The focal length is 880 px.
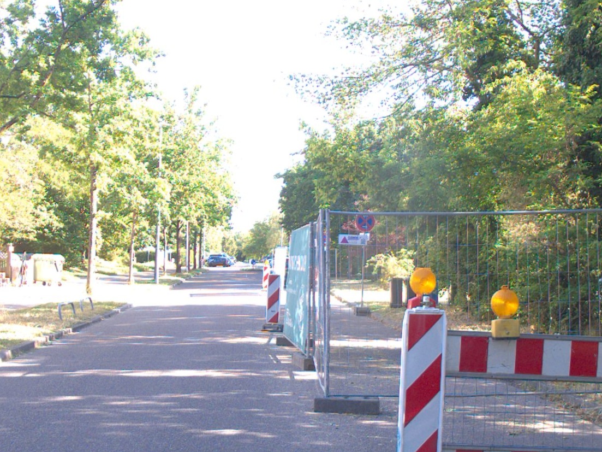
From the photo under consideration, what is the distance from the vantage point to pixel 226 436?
7.58 metres

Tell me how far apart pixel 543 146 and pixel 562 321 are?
3.29 metres

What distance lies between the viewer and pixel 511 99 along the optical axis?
682 inches

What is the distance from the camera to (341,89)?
23.2 metres

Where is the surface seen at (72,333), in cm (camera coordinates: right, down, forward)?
(-488, 220, 1866)

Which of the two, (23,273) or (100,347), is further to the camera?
(23,273)

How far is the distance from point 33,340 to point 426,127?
365 inches

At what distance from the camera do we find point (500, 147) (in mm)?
15883

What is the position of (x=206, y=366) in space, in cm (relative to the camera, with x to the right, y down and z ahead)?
(-139, 195, 1276)

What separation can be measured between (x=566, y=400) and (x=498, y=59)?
10843 mm

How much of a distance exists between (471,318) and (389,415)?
11921mm

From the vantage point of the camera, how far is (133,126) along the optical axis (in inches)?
1369

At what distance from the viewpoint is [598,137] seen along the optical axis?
47.8 feet

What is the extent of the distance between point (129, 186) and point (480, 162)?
3061cm

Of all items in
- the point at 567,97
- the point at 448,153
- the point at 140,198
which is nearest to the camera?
the point at 567,97

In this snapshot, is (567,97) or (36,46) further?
(36,46)

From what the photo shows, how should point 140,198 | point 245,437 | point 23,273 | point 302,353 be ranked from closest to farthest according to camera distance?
point 245,437 → point 302,353 → point 23,273 → point 140,198

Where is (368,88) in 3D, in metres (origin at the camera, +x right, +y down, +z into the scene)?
(1.75, -3.38, 23.02)

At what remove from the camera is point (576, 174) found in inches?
530

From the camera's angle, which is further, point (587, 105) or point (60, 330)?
point (60, 330)

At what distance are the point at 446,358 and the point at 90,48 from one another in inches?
595

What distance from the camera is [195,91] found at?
78906mm

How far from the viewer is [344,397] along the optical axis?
9017 millimetres
